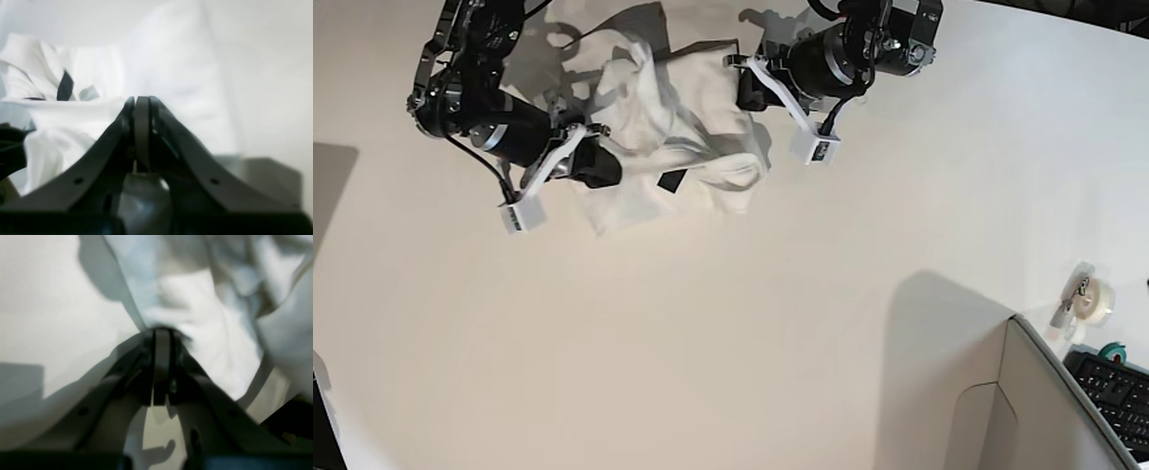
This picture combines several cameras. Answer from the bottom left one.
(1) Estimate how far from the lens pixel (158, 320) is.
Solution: 108 millimetres
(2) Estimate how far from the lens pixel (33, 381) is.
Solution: 95 millimetres
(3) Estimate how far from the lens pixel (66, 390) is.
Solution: 103 millimetres
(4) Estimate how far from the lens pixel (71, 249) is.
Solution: 91 millimetres
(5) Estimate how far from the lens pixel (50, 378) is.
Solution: 99 millimetres
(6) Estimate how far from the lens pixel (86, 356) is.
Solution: 105 millimetres
